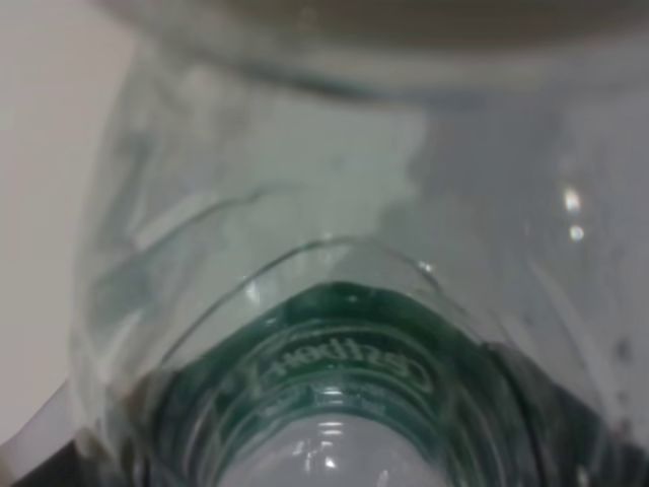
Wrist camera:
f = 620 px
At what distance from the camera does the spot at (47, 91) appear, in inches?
~9.8 in.
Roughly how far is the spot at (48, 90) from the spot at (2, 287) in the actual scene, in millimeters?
~100 mm.
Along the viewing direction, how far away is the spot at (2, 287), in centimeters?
~29.1 cm.
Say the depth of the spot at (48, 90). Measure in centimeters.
~24.9 cm.
